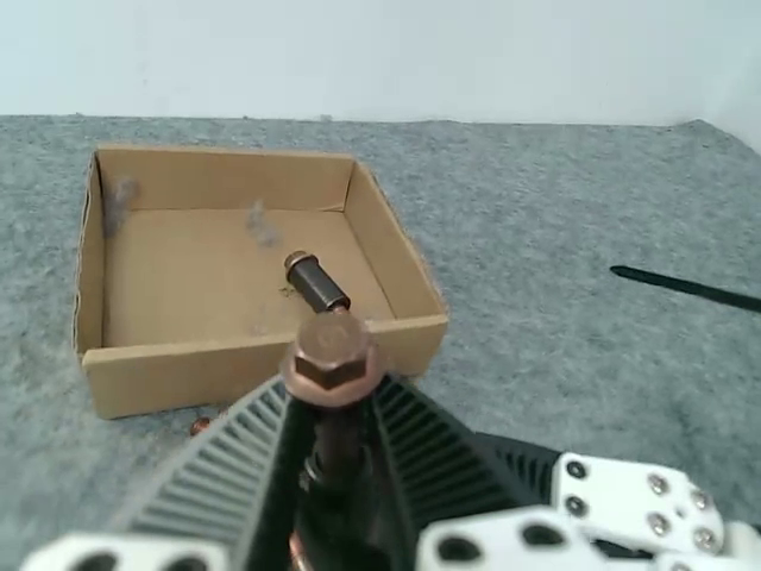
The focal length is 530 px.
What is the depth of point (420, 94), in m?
0.49
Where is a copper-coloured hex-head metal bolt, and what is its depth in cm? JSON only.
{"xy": [331, 369], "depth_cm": 10.5}
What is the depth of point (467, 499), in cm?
8.1
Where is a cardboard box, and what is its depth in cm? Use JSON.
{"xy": [218, 327], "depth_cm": 26.9}
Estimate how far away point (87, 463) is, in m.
0.21
